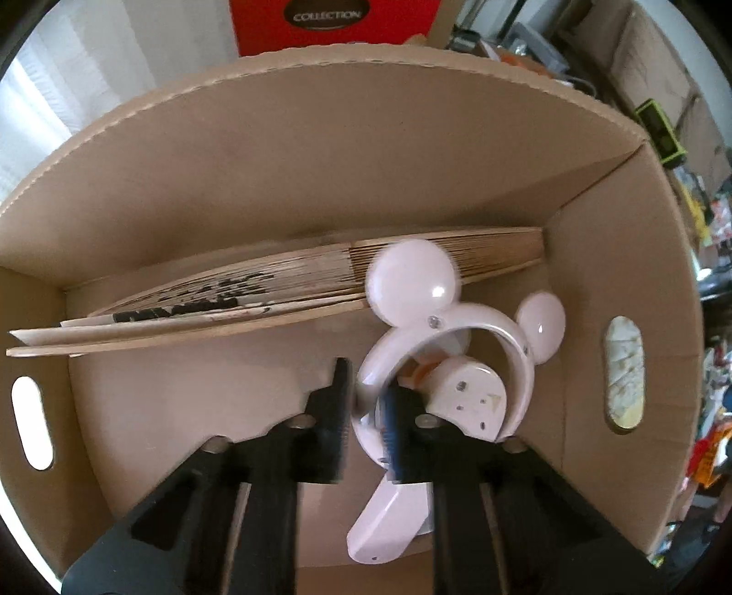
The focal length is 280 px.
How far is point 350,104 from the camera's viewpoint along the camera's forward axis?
0.068 meters

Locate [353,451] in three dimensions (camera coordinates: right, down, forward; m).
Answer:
(-0.004, 0.087, 0.143)

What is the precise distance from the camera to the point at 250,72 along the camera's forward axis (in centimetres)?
5.2

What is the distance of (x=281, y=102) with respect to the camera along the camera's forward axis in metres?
0.064

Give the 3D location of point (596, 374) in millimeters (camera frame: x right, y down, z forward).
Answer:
(139, 45, 118)

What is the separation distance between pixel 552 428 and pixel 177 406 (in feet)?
0.818

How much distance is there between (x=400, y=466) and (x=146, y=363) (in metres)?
0.161

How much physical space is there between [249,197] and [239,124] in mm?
40

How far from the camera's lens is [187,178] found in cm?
8.6

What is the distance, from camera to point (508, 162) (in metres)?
0.095

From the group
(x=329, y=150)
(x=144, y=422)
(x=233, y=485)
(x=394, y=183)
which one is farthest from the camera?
(x=144, y=422)

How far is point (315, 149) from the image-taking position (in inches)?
3.39

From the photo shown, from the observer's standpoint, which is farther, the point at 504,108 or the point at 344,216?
the point at 344,216

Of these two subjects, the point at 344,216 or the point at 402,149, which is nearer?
the point at 402,149

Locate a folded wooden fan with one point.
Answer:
(229, 297)

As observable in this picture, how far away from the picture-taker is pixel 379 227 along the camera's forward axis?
146 millimetres

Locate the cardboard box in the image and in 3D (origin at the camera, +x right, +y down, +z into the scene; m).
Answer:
(320,151), at (-0.014, -0.050, 0.087)

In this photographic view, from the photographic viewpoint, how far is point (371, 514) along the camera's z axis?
4.08 inches

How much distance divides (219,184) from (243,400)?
11.2cm
